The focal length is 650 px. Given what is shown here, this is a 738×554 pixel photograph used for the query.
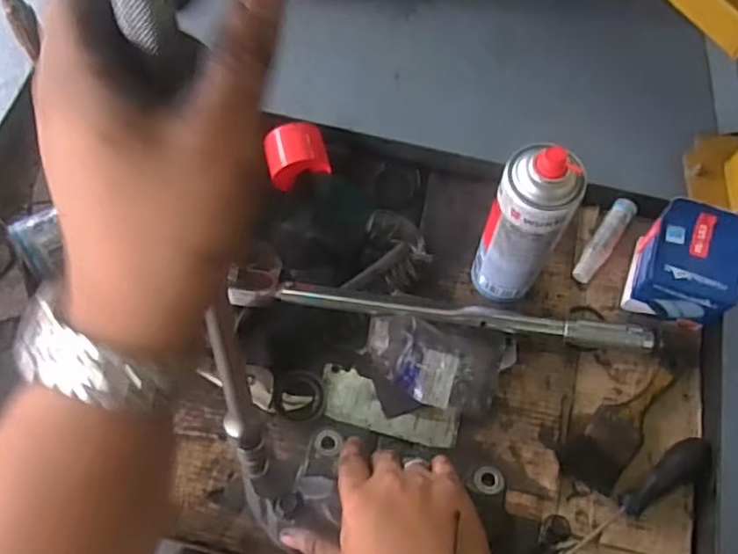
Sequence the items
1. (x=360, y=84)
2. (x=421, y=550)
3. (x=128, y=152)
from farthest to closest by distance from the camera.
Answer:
1. (x=360, y=84)
2. (x=421, y=550)
3. (x=128, y=152)

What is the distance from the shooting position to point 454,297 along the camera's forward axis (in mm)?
695

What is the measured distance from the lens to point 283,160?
0.701 metres

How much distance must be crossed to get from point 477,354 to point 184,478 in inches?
11.92

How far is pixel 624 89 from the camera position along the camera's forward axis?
1.874 meters

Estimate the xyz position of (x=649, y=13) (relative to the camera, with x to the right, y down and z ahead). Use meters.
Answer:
(0.780, -0.732, 1.801)

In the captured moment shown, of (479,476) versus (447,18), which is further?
(447,18)

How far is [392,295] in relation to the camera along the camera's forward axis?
643mm

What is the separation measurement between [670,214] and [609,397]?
0.189 meters

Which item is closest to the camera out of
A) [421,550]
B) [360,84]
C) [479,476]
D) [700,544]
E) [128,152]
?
[128,152]

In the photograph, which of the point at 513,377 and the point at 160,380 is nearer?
the point at 160,380

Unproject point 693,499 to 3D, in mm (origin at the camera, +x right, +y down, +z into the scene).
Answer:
(302, 206, 603)

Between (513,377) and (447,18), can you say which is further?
(447,18)

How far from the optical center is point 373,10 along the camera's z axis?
6.500 ft

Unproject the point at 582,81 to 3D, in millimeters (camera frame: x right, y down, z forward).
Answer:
(625, -573, 1900)

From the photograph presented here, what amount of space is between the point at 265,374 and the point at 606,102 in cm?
161.0

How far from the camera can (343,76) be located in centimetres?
185.3

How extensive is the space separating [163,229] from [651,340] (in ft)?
1.858

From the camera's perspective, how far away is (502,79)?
1929 mm

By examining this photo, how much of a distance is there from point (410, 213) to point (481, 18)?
1.405 m

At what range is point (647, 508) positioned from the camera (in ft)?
1.942

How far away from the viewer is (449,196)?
0.726 m

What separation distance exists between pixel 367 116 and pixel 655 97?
2.713 ft
